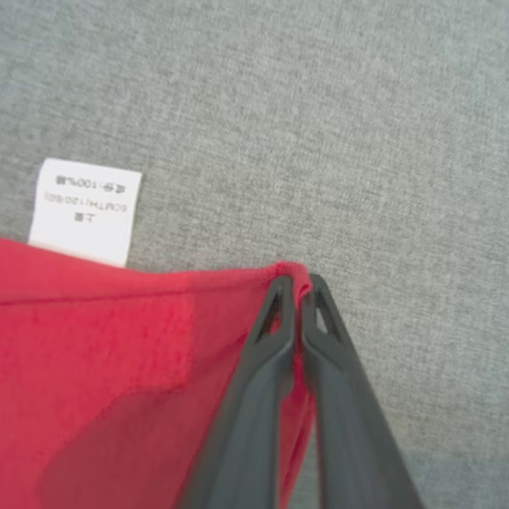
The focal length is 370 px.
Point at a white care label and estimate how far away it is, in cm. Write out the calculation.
Position in the image: (86, 210)
Edge pixels: (34, 202), (133, 220)
Size in the image = √((133 - 34)² + (220 - 202)²) = 101 px
Actual size ≈ 2.6 cm
Depth = focal length × actual size / size in the image = 370 × 2.6 / 101 = 9.5 cm
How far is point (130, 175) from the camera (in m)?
0.10
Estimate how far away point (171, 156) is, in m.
0.11
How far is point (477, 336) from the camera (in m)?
0.12
